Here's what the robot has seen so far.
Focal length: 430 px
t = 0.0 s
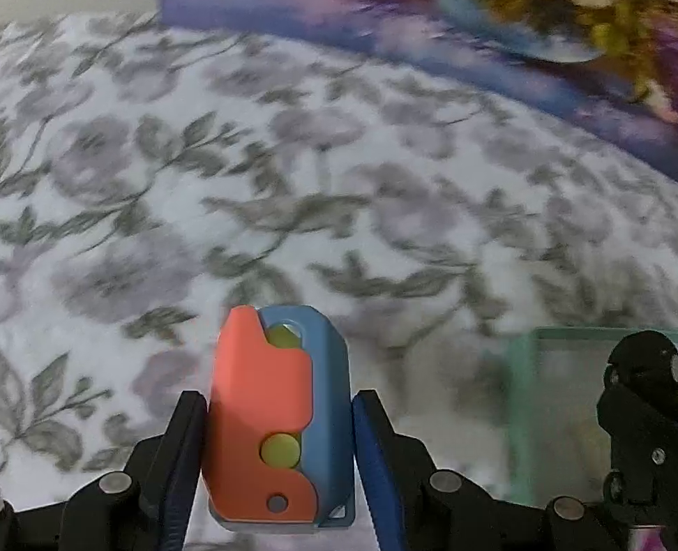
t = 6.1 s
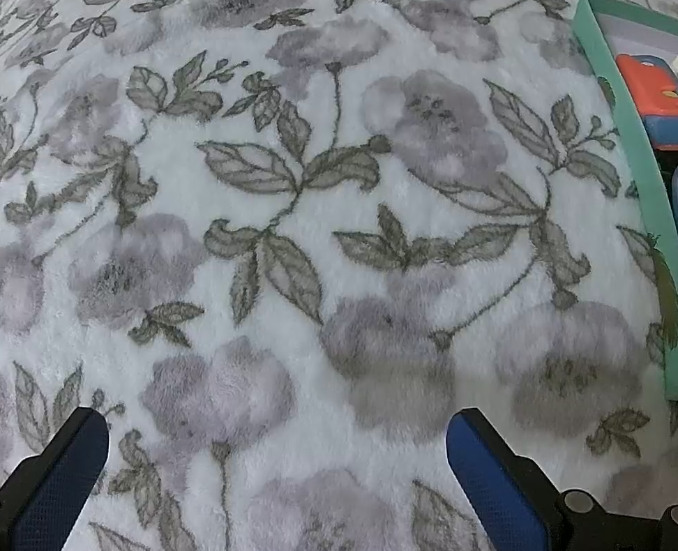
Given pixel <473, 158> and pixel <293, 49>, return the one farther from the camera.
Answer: pixel <293, 49>
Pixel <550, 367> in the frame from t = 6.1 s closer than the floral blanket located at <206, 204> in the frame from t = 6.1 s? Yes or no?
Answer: yes
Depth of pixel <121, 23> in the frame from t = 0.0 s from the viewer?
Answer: 0.321 metres
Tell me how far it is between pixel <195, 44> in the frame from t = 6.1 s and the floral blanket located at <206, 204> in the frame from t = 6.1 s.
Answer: 0.124 metres
